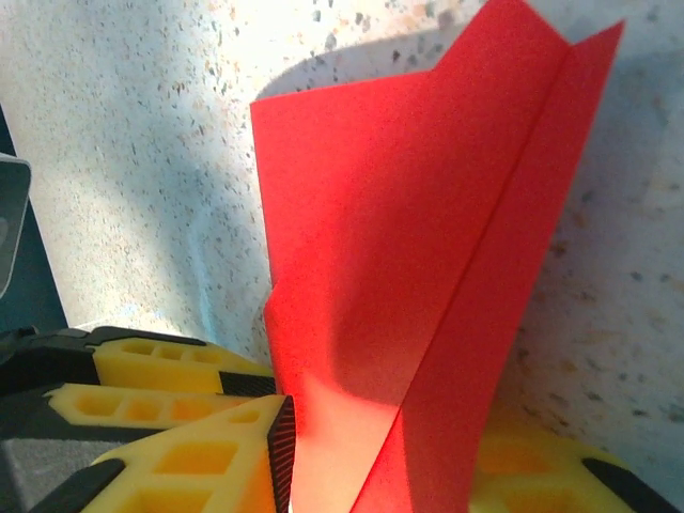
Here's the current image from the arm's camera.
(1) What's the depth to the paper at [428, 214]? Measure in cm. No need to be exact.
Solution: 8 cm
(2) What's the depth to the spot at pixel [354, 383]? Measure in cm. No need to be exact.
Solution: 10 cm
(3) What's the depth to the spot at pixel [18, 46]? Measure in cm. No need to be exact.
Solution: 32 cm
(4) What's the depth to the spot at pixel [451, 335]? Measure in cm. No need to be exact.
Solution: 8 cm
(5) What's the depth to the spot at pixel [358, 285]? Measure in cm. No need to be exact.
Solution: 9 cm
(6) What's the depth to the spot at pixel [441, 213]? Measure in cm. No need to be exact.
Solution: 7 cm
